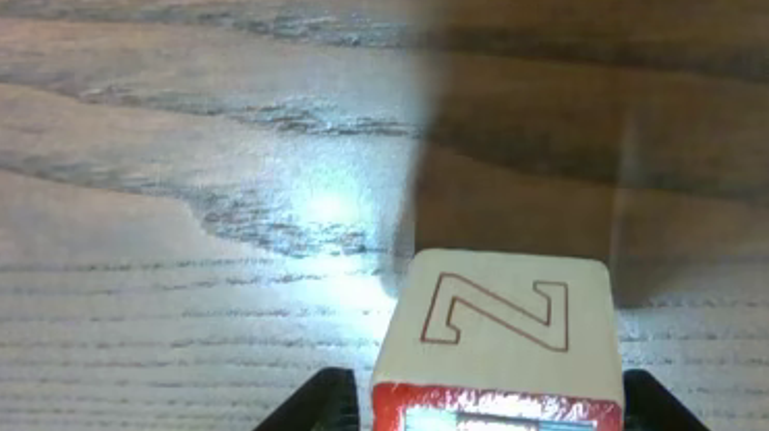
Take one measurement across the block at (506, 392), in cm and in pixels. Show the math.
Physical span ~ 2.9 cm
Edge pixels: (372, 392), (622, 392)
Apparent span = 622 - 372 = 250 px
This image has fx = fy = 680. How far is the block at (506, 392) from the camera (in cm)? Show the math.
Distance = focal length * physical span / apparent span = 680 * 2.9 / 250 = 7.9 cm
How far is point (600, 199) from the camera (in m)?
0.100
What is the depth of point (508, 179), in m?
0.100
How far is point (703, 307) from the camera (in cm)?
10.6
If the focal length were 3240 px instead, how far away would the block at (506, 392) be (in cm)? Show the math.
Distance = focal length * physical span / apparent span = 3240 * 2.9 / 250 = 37.6 cm
